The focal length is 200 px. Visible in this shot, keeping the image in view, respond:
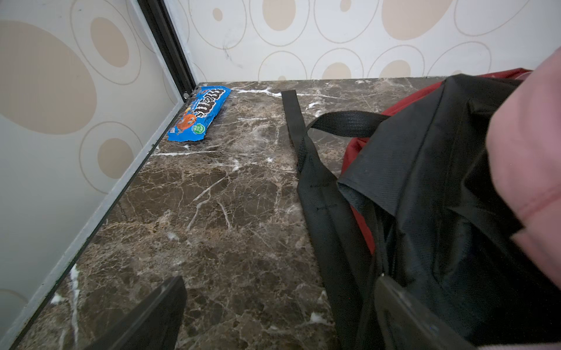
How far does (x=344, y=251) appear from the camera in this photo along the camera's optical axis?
16.9 centimetres

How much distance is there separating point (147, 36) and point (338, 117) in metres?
0.374

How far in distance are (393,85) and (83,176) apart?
0.485 m

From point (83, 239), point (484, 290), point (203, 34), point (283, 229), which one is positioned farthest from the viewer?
point (203, 34)

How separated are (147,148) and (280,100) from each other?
0.819 feet

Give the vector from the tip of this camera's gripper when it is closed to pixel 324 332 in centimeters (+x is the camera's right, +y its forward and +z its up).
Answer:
(3.3, 4.7, -5.7)

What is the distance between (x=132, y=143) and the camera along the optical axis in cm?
32.2

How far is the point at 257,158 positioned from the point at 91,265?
0.195 meters

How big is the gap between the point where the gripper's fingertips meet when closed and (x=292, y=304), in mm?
75

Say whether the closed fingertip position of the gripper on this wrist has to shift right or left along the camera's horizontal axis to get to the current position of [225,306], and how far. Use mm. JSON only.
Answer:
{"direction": "left", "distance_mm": 43}

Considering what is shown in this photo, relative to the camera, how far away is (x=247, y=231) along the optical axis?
195 mm

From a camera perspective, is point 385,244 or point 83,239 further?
point 83,239

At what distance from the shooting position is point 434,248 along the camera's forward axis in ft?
0.400

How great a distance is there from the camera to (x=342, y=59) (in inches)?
15.17

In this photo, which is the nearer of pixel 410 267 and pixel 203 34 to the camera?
pixel 410 267

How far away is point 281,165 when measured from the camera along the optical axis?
0.246 metres

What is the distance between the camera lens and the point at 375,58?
0.380 m

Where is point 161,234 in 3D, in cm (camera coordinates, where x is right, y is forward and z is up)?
(-12.1, 20.2, -5.8)

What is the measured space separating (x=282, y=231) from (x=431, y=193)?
0.409 ft

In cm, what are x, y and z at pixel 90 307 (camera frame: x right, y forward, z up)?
(-15.9, 16.5, -10.5)

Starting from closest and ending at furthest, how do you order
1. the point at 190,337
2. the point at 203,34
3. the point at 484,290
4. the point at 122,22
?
the point at 484,290
the point at 190,337
the point at 122,22
the point at 203,34

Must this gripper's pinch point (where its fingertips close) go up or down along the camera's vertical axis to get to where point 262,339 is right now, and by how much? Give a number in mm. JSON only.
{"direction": "down", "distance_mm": 62}

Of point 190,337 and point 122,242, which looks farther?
point 122,242

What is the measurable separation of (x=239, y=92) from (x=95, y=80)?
0.675 ft

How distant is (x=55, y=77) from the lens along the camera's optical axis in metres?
0.227

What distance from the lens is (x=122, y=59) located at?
30.5cm

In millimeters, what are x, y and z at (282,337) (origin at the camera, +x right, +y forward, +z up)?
(3, 142, -111)
